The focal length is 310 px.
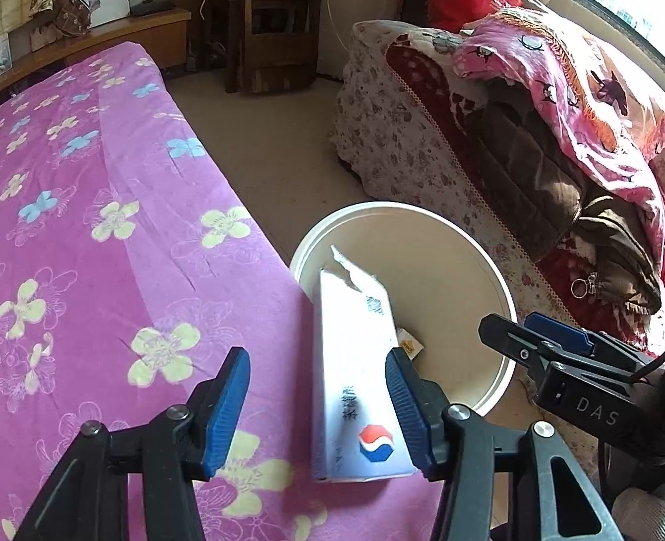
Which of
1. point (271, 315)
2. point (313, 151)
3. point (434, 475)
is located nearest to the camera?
point (434, 475)

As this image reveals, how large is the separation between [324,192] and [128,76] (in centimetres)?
64.0

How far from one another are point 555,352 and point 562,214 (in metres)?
0.433

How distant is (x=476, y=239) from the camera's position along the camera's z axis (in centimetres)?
59.1

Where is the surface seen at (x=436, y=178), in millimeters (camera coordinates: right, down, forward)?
(232, -203, 630)

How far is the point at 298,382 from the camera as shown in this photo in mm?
146

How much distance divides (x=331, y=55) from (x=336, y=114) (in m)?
0.696

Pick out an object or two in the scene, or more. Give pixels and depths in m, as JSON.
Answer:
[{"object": "bucket", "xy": [505, 293], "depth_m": 0.323}]

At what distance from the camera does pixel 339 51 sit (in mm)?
1213

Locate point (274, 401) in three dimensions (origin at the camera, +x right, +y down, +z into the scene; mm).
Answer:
(-28, 64, 137)

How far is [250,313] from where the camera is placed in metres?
0.160

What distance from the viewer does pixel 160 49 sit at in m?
0.878

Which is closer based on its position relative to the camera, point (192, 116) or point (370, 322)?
point (370, 322)

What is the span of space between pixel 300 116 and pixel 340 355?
1180mm

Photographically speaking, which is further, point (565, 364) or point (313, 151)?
point (313, 151)

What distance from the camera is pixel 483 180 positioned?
0.495 meters

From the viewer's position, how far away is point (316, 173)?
3.019ft

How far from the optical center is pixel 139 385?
0.403ft
